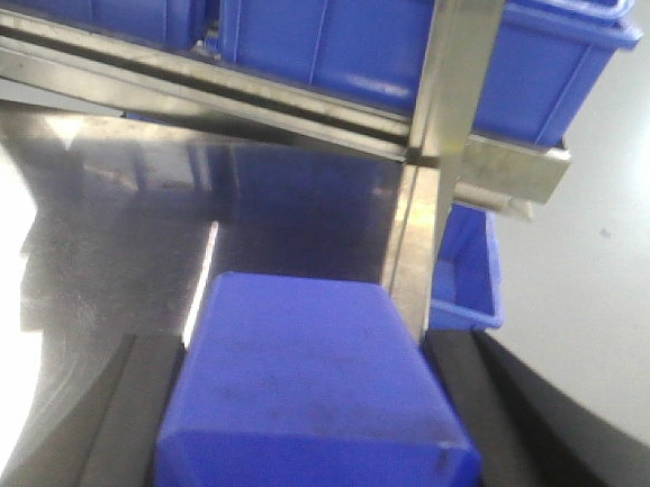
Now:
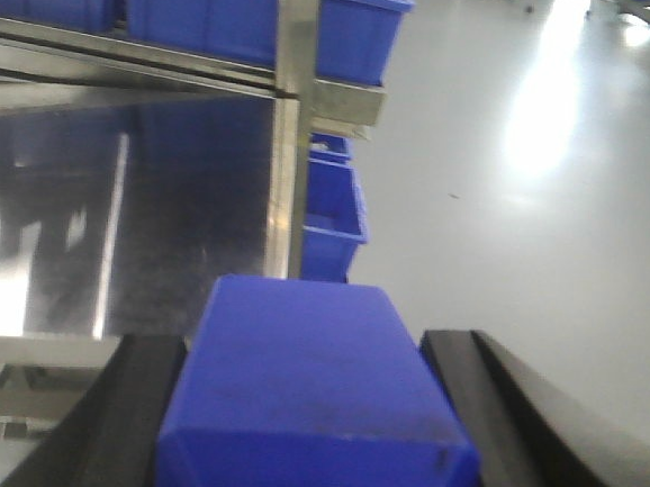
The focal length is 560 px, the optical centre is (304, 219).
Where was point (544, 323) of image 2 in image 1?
out of view
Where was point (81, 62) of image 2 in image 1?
[156, 90]
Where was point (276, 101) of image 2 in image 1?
[405, 167]
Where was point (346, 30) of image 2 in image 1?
[525, 70]
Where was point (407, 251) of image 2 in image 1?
[541, 306]
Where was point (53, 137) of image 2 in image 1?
[96, 214]
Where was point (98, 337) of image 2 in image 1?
out of view
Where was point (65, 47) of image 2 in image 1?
[139, 68]
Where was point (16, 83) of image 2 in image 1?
[74, 113]
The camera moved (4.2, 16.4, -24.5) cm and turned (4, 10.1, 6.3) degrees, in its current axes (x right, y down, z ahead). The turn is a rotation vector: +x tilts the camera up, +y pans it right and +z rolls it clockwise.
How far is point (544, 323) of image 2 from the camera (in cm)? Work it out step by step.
In image 1: out of view, so can't triangulate
Depth ≈ 145.7 cm
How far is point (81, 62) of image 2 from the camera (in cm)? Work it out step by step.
In image 1: (156, 90)
Lens distortion: small
Without the rotation = (156, 90) rotated by (-4, -10.1, -6.3) degrees = (35, 147)
Disparity in y = 147 - 62 = 85 px
Pixels from centre = 147 - 219 = -72 px
Depth = (focal length × move down - pixels from centre × move ahead) / disparity = (560 × 16.4 - (-72) × (-24.5)) / 85 = (9184 - 1764) / 85 = 7420 / 85 = 87.3 cm
